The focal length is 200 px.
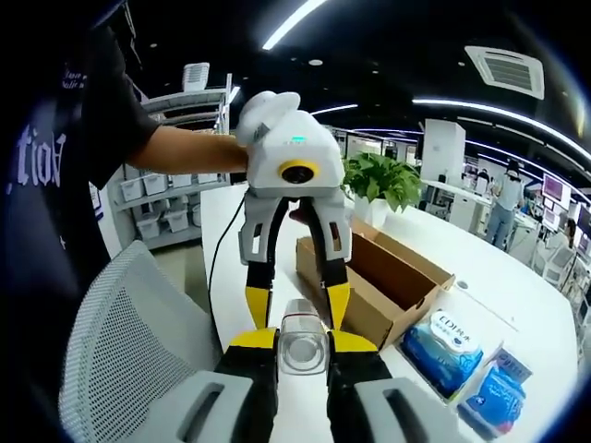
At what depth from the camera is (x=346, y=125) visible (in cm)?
564.0

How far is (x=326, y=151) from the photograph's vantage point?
4.62 inches

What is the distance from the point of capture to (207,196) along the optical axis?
4.028ft

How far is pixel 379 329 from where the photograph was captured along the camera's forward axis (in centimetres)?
25.6

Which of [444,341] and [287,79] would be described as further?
[287,79]

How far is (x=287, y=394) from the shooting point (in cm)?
21.2

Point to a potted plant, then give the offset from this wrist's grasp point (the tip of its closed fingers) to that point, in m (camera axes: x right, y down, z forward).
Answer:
[383,180], offset (0.283, -0.272, 0.528)

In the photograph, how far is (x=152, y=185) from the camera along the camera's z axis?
5.335 feet

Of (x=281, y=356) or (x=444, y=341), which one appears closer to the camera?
(x=281, y=356)

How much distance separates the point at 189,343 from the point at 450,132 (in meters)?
6.120

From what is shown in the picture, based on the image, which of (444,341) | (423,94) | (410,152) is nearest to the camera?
(444,341)

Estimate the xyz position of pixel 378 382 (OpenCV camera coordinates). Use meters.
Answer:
(0.026, 0.051, 0.052)

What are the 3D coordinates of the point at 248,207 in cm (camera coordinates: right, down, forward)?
(-4.9, -2.9, 16.8)

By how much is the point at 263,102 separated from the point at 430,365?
394 mm

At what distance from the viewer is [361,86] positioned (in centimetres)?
316.6

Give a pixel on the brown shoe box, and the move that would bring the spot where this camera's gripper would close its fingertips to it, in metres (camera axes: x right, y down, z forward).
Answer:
[388, 286], offset (0.182, 0.054, 0.282)

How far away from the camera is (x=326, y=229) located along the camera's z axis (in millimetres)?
171

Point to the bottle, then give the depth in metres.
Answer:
[303, 347], 0.092 metres

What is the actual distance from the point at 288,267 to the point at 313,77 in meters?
4.215

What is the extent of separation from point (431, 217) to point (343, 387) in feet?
3.943
